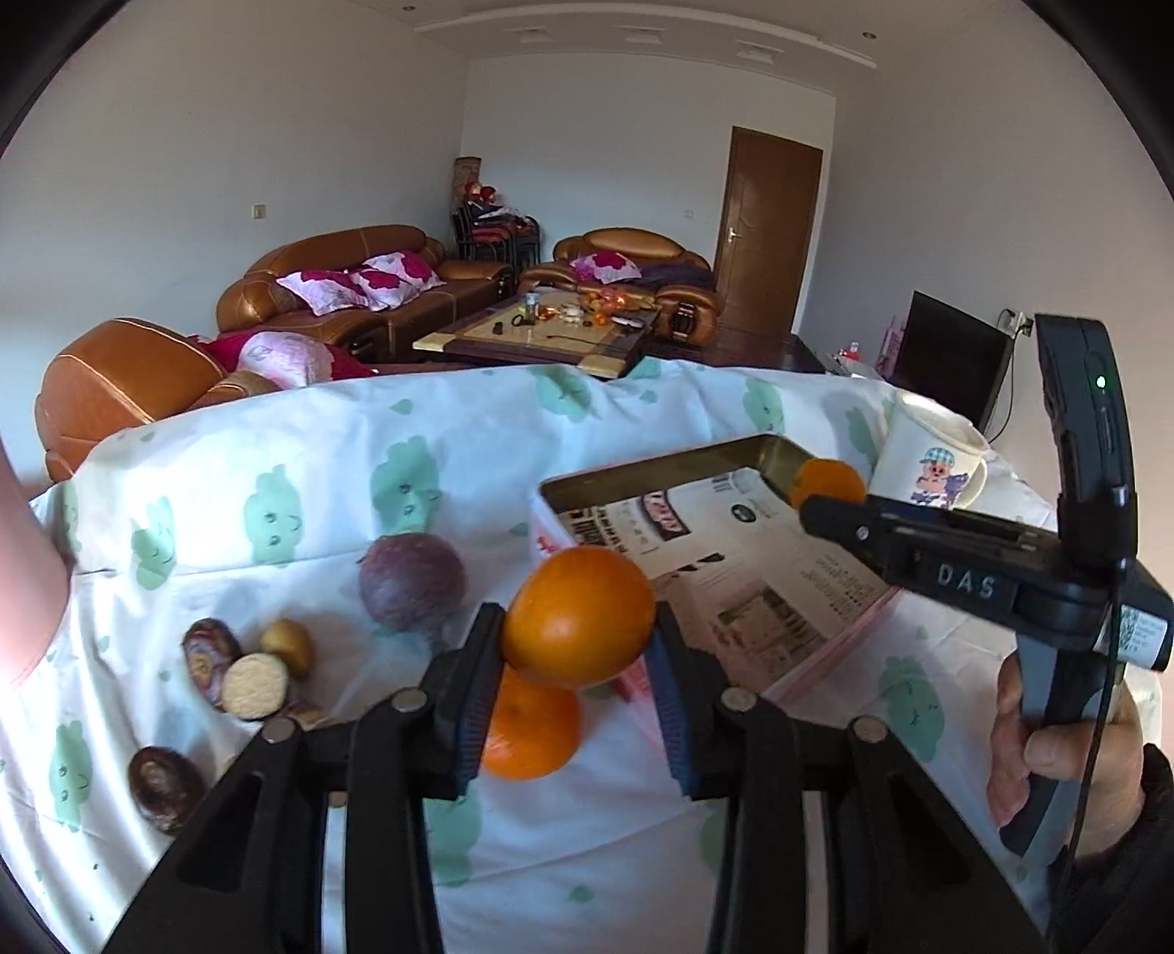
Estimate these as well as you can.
* **camera-to-white cloth at column 242, row 511 distance:** 22 centimeters.
* **farthest of the white mug at column 931, row 461 and the small orange at column 577, row 627:** The white mug.
* **grip width for the small orange at column 577, row 627:** 3 centimeters.
